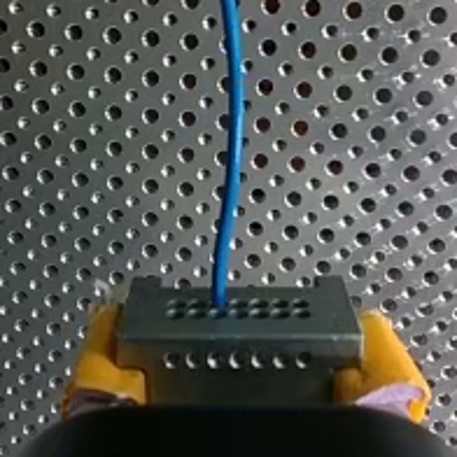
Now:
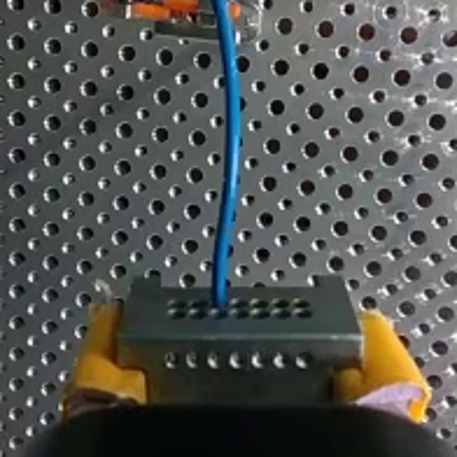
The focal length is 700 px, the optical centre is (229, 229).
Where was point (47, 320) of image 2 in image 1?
[40, 134]
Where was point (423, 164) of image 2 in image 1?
out of view
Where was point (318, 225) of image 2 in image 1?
[329, 7]
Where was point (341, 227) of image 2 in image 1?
[354, 10]
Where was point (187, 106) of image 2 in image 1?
out of view
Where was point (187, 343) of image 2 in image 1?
moved
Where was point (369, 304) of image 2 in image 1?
[383, 97]
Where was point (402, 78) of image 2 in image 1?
out of view
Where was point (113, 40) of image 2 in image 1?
out of view
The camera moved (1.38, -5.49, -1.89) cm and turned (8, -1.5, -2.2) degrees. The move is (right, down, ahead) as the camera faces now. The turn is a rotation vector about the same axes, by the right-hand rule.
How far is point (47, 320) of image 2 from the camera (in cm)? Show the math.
Same point in image 1: (40, 134)
Lens distortion: small
Corrected for the turn = (40, 134) rotated by (-8, 1.5, 2.2) degrees = (63, 226)
Disparity in y = 226 - 320 = -94 px
Pixels from centre = 226 - 229 = -3 px
Depth = (focal length · move down - pixels from centre · move ahead) / disparity = (700 · (-5.49) - (-3) · (-1.89)) / (-94) = (-3843 - 5.67) / (-94) = -3848.67 / (-94) = 40.9 cm
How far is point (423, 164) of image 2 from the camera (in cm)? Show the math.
Same point in image 1: out of view, so can't triangulate
Estimated depth ≈ 35.9 cm
